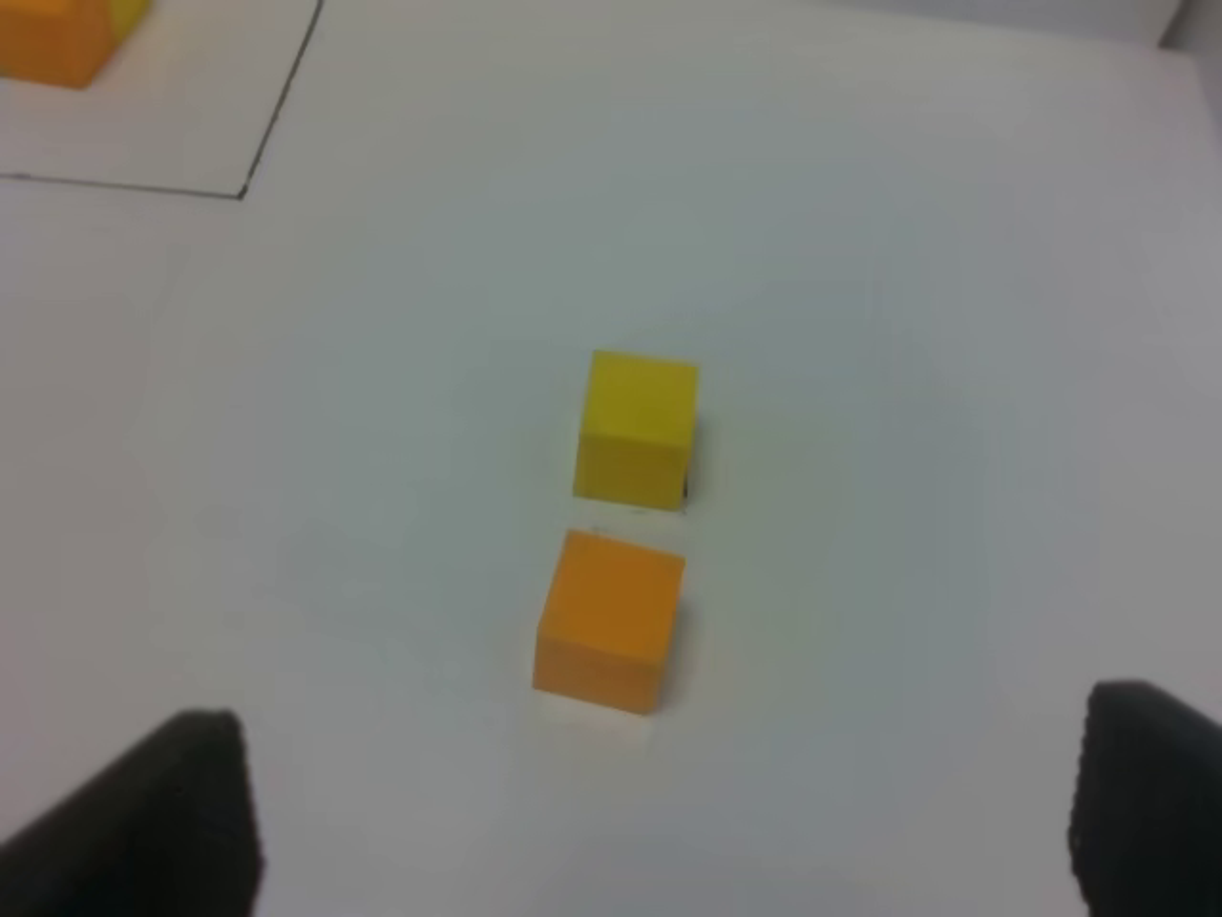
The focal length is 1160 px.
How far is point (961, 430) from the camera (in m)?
0.478
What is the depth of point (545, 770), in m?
0.369
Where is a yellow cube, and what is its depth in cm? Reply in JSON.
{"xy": [634, 430], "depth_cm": 41.0}
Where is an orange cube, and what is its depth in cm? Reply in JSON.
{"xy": [611, 619], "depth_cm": 36.6}
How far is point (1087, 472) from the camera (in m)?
0.471
